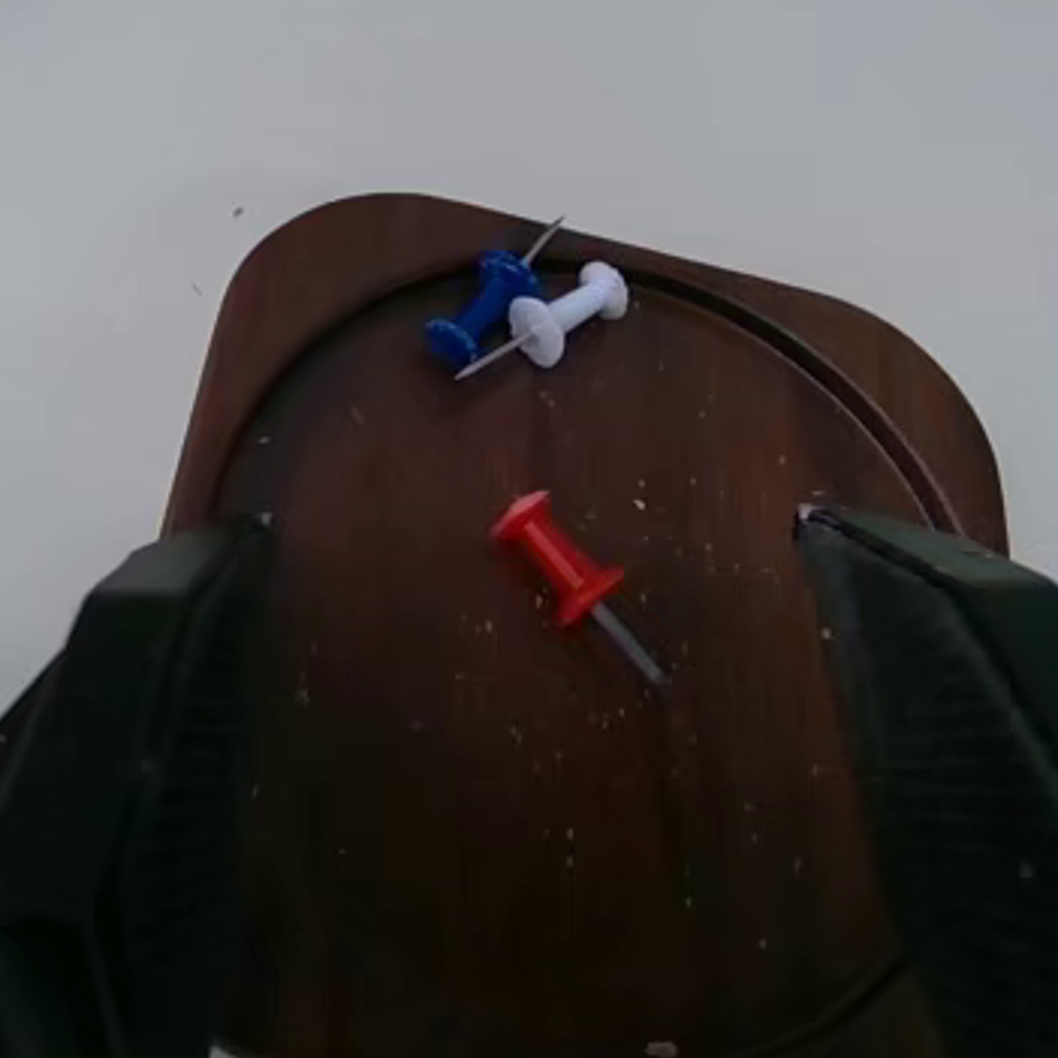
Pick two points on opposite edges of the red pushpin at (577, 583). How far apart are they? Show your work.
Actual span ~ 2.3 cm
Edge pixels: (507, 513), (658, 664)
Apparent span = sqrt((658 - 507)**2 + (664 - 513)**2) = 214 px
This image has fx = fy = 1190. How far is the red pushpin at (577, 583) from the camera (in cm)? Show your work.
Distance = focal length * actual span / apparent span = 1190 * 2.3 / 214 = 12.8 cm
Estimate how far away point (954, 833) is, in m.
0.075
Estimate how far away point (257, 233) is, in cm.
14.8
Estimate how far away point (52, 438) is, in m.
0.129
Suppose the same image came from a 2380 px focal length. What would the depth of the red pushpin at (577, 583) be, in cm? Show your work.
Distance = focal length * actual span / apparent span = 2380 * 2.3 / 214 = 25.6 cm
